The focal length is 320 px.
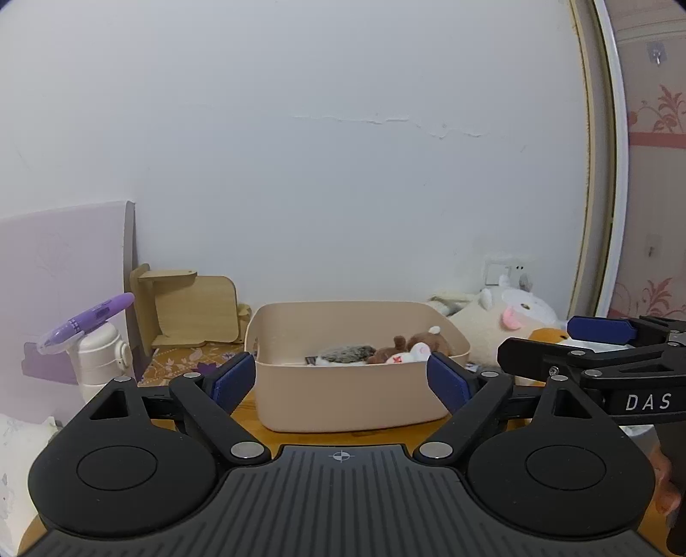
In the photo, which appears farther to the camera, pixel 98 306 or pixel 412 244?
pixel 412 244

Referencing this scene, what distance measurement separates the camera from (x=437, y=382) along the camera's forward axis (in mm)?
123

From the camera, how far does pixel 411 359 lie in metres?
0.400

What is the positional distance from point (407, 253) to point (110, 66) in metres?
0.814

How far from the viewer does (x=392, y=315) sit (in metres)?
0.562

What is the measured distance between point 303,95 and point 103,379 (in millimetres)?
583

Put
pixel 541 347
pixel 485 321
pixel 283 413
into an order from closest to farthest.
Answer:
1. pixel 541 347
2. pixel 283 413
3. pixel 485 321

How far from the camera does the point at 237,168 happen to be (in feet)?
1.893

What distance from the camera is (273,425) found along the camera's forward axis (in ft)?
1.243

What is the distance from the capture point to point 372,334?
1.858 feet

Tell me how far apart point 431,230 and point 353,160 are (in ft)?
0.757

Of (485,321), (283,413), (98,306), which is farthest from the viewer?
(485,321)

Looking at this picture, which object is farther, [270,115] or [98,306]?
[270,115]

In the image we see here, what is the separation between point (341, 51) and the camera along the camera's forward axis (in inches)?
21.13

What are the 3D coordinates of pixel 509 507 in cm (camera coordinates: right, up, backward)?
(3.0, -4.0, -4.0)

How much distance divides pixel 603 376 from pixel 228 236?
631 mm

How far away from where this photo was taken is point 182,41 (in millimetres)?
466

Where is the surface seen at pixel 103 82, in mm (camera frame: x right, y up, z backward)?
(-522, 435, -450)

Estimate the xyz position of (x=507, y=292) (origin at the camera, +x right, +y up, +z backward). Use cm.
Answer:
(32.0, -2.4, -55.9)

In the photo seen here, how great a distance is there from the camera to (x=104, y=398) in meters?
0.071

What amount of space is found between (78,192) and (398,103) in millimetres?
729

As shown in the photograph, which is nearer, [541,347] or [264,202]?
[541,347]

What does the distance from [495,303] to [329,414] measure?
34.0 centimetres
